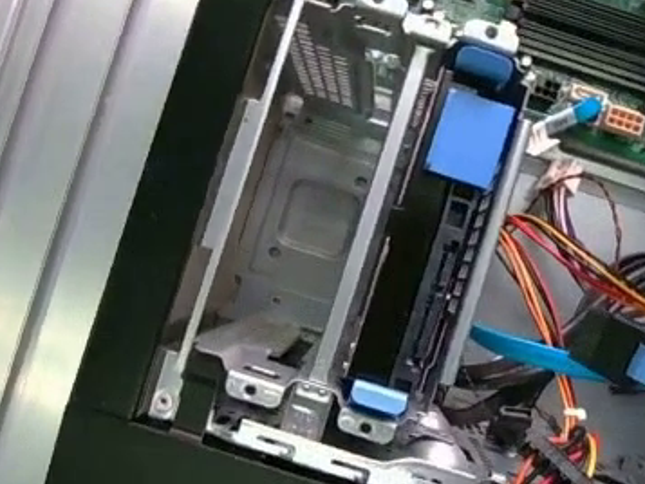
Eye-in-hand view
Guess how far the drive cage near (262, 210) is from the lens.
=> 372 mm
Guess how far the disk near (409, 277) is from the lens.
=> 216 mm
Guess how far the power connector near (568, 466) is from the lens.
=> 192 mm
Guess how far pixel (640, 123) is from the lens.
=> 334 mm
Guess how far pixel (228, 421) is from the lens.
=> 210 mm
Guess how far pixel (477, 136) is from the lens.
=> 212 mm
